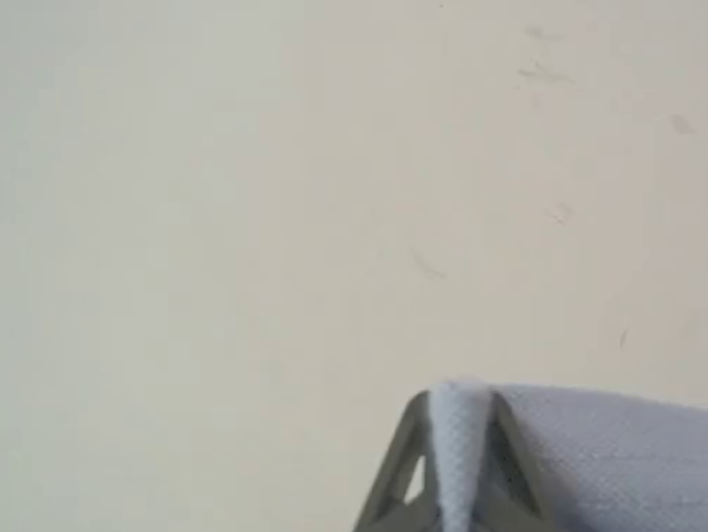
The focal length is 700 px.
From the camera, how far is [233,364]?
508mm

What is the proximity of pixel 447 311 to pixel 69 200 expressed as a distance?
0.259 m

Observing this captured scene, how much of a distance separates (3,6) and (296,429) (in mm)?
329

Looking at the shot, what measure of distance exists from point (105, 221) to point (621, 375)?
0.372 metres

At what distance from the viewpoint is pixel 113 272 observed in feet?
1.649

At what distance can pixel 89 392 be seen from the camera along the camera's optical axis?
0.520 m

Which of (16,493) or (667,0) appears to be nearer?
(667,0)

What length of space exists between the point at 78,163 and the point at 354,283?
0.192 metres

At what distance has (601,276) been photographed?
474mm

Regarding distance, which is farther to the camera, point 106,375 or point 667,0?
point 106,375

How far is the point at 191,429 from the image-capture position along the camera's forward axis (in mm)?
521

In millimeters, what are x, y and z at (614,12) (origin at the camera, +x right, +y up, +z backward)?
(168, 166, -442)

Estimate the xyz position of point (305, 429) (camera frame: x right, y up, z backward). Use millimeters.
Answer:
(-35, -119, -514)

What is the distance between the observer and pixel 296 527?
53.0 cm

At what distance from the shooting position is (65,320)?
51.2cm

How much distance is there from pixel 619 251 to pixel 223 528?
0.356 meters

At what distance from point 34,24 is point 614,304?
0.419 m

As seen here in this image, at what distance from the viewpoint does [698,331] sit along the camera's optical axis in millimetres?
476

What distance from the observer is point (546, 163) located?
0.463 meters

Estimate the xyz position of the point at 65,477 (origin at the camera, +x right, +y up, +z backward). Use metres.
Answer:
(-0.206, -0.154, -0.535)
